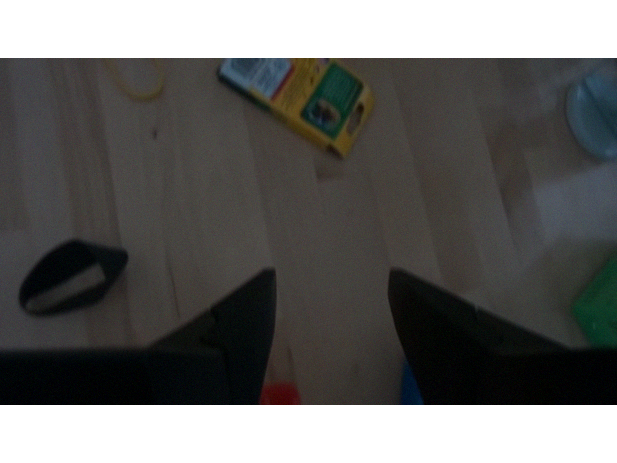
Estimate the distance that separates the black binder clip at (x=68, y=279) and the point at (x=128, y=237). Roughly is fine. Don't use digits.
four centimetres
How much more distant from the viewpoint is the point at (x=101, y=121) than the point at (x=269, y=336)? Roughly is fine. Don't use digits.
eleven centimetres
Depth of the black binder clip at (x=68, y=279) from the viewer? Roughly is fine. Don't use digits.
eighteen centimetres
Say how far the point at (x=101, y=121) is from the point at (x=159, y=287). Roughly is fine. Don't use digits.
twelve centimetres
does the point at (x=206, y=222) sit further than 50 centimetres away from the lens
no
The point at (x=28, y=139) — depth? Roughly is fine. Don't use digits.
nineteen centimetres
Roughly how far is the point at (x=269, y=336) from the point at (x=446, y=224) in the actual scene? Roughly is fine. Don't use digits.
twenty-three centimetres
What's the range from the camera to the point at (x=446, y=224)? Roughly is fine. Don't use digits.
twenty-eight centimetres
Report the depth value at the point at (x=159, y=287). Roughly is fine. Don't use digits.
twenty centimetres
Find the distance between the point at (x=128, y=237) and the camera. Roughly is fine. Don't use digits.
twenty centimetres
